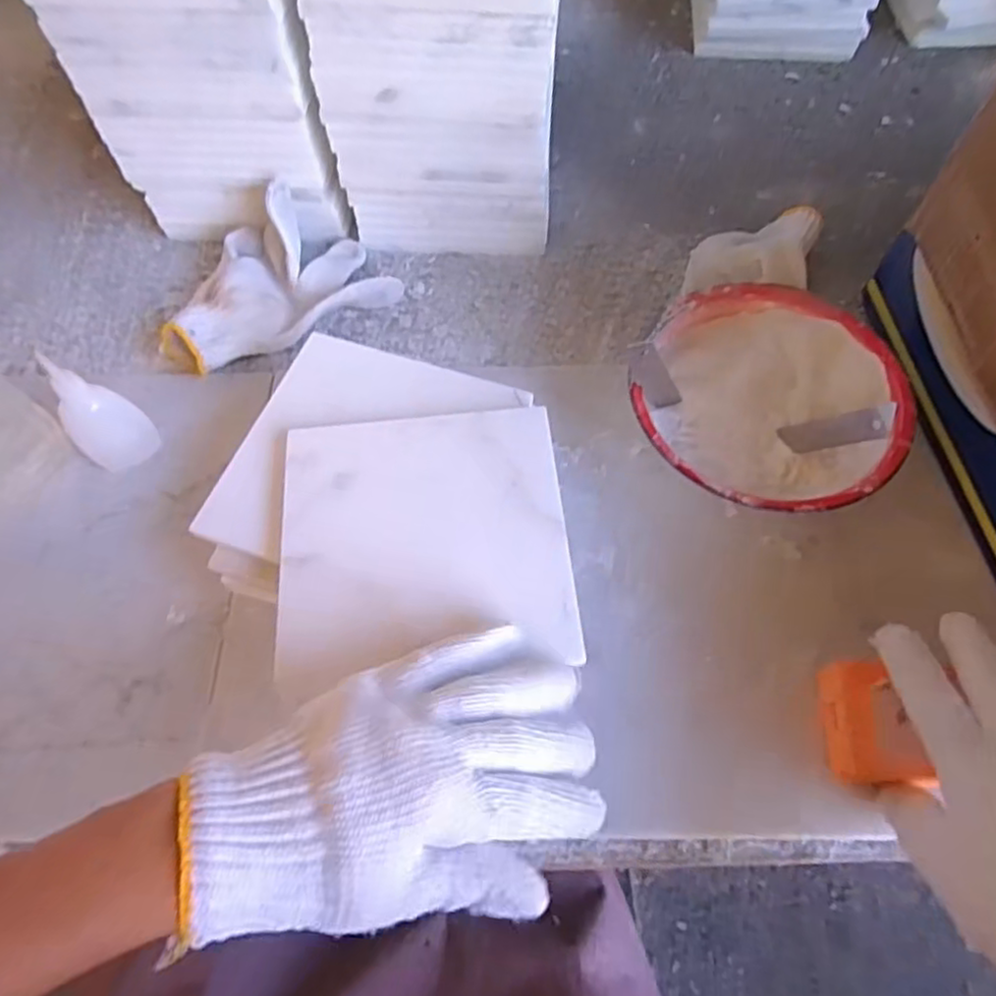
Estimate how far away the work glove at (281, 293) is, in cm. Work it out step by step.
Opposite edges: (290, 193), (160, 352)
Physical span ≈ 15.2 cm
Apparent span = √((290 − 160)² + (352 − 193)²) = 205 px
Focal length ≈ 680 px
Distance from the camera = focal length × physical span / apparent span = 680 × 15.2 / 205 = 50.4 cm
